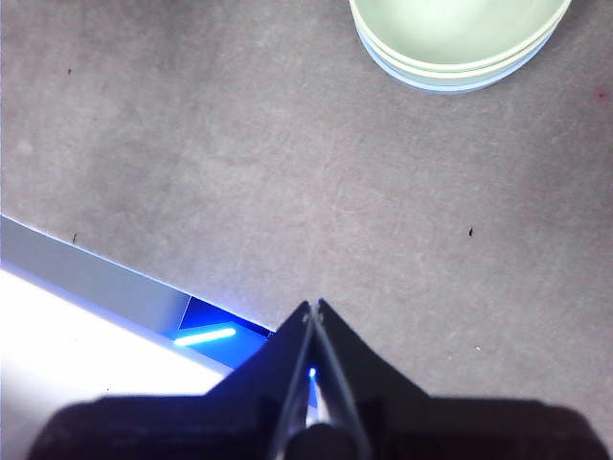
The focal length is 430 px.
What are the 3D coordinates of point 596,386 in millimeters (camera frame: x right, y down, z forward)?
(200, 112, 306)

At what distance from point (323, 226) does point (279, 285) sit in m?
0.062

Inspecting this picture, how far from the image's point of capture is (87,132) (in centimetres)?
40.7

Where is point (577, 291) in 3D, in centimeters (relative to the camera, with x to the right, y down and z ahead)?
(18.8, 4.5, 31.1)

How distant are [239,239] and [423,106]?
18.5cm

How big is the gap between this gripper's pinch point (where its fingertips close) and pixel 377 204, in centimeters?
22.2

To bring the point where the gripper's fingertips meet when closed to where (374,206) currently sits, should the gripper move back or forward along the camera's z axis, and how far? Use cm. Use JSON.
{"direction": "forward", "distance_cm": 21.2}

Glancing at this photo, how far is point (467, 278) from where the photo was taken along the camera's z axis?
328mm

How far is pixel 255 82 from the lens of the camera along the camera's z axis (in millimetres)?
372

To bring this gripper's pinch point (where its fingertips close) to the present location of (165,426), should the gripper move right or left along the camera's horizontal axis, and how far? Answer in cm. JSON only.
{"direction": "left", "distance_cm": 1.8}

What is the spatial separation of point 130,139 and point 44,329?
198 millimetres

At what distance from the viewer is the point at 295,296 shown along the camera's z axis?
0.357m

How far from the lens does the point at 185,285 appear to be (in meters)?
0.379

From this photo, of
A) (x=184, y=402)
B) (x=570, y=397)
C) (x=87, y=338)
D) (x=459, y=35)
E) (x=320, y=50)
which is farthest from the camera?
(x=87, y=338)

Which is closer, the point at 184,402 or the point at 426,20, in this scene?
the point at 184,402

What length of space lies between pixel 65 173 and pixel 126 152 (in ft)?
0.222

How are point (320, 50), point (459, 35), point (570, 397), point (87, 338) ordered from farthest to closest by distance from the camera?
point (87, 338)
point (320, 50)
point (459, 35)
point (570, 397)

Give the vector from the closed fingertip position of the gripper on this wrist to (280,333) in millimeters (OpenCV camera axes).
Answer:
(-8, 0, -29)

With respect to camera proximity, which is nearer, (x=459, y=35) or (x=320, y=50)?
(x=459, y=35)

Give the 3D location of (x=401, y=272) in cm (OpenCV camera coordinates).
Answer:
(6.9, 3.5, 33.9)

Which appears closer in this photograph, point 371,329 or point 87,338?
point 371,329

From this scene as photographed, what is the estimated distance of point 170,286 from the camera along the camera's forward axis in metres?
0.382

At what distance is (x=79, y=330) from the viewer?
0.403m

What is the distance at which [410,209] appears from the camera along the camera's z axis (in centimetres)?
33.9

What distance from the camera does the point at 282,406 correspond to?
0.250ft

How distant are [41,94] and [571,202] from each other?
18.75 inches

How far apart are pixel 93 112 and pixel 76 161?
49 millimetres
